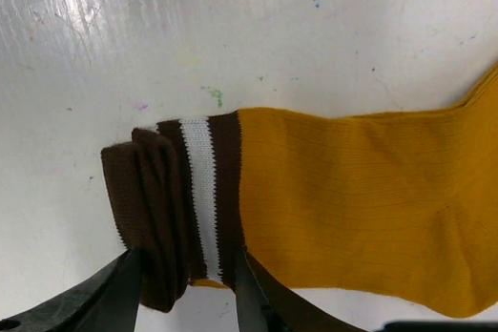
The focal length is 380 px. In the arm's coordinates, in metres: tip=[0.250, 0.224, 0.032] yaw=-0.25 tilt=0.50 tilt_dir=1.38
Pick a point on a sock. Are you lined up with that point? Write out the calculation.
Sock: pixel (378, 203)
Where the gripper would land: (188, 246)
Offset right in the picture ~ 0.079 m
Offset up in the picture ~ 0.017 m
Picture right, in the arm's axes = (cos(yaw), sin(yaw)) = (cos(-0.25), sin(-0.25)) = (0.969, -0.247)
Picture up, in the arm's axes = (-sin(yaw), cos(yaw)) = (0.247, 0.969)
Move = offset right * picture right + offset up * picture up = 0.079 * (0.969, -0.247) + 0.017 * (0.247, 0.969) = (0.081, -0.003) m
Goal = tip + move = (0.250, 0.224) + (0.081, -0.003) = (0.331, 0.221) m
Length of the move = sqrt(0.081**2 + (-0.003)**2) = 0.081 m
Lined up (within 0.02 m)? 0.081 >= 0.02, so no
